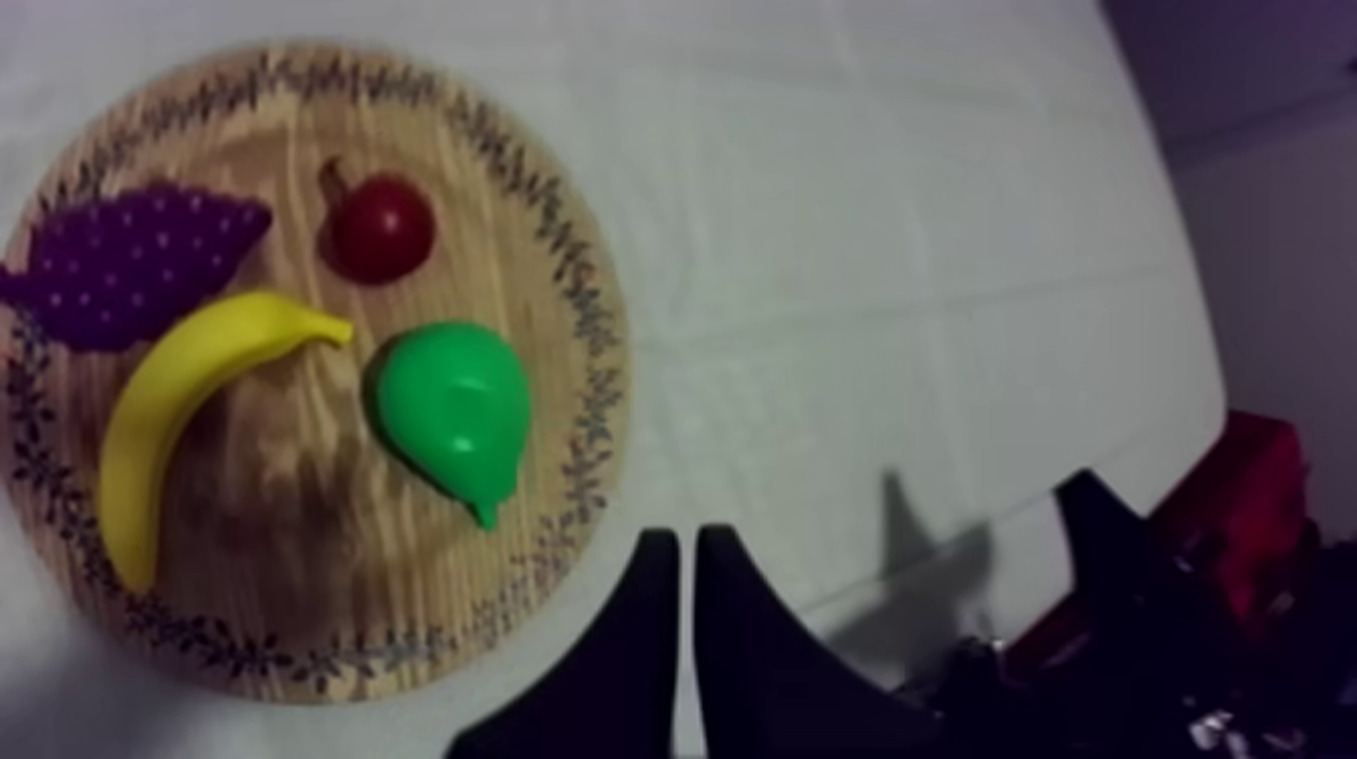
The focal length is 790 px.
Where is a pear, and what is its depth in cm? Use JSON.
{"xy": [455, 410], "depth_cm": 31.8}
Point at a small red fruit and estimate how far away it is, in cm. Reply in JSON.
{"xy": [382, 229], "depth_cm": 32.5}
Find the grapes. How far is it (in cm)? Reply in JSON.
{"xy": [132, 265], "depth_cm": 25.9}
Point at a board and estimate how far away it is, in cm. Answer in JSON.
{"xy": [600, 412], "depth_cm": 40.4}
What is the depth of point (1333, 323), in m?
1.29
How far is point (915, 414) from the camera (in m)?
0.54
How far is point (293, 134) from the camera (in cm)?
34.2
